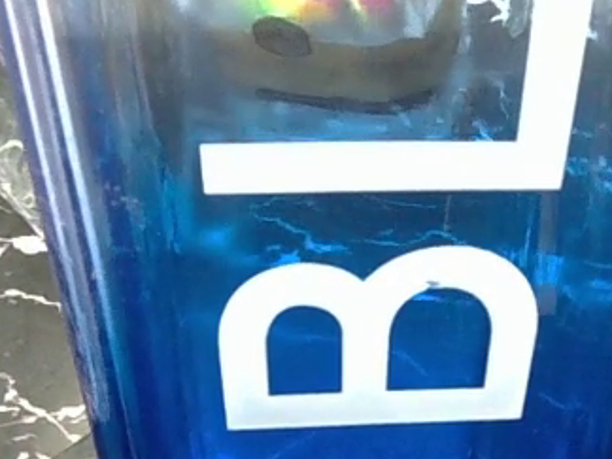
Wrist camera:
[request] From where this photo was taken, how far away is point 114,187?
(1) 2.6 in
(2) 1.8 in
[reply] 1
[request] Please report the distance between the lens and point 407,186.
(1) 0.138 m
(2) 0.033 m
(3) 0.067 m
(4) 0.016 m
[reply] 3
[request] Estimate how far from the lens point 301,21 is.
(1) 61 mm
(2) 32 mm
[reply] 1
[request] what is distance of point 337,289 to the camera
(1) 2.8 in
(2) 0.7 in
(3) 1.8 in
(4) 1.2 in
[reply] 1
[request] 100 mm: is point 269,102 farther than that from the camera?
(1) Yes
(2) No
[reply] 2
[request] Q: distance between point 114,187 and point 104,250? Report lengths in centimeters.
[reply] 0.6 cm.
